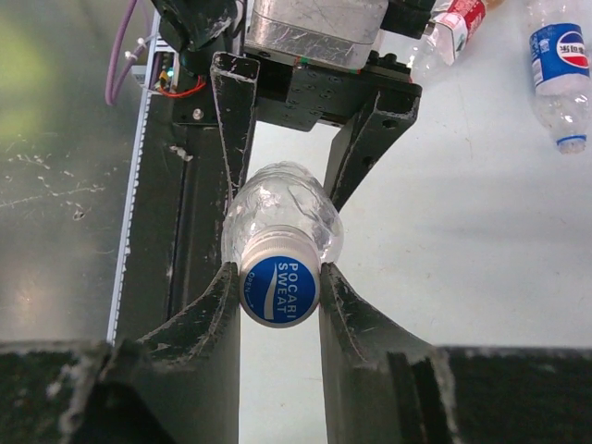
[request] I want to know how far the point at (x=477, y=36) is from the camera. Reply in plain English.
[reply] That's 57.7 cm.
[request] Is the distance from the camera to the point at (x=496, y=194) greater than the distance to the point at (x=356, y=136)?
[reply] yes
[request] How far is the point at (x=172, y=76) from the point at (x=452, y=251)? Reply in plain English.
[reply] Just about 43.7 cm.
